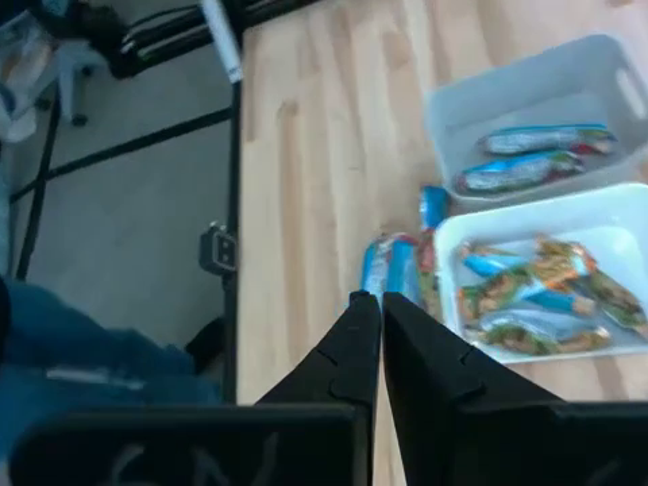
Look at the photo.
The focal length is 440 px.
* **pixel (127, 165) or pixel (504, 371) in front:** pixel (504, 371)
* **measured depth of pixel (185, 89):** 2.1 meters
* **pixel (60, 168) depth from viewpoint:** 2.3 meters
* **farther from lens, pixel (85, 297) or pixel (558, 290):** pixel (85, 297)
